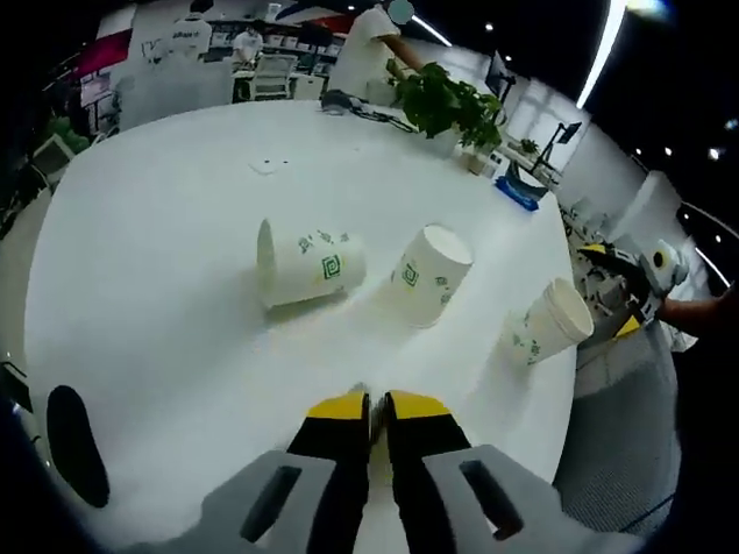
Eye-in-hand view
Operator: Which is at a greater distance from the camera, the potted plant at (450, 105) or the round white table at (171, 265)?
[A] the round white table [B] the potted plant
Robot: B
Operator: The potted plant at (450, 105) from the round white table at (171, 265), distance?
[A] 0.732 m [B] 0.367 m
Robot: A
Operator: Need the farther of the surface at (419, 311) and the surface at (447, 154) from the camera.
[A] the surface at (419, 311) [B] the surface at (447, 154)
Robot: B
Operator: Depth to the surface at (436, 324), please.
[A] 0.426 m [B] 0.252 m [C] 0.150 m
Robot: B
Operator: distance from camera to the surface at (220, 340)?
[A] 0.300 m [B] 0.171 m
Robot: B
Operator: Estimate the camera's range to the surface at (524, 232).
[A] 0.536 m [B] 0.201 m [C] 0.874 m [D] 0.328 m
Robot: A
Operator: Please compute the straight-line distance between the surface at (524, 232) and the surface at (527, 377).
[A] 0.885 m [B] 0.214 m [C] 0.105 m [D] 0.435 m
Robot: D
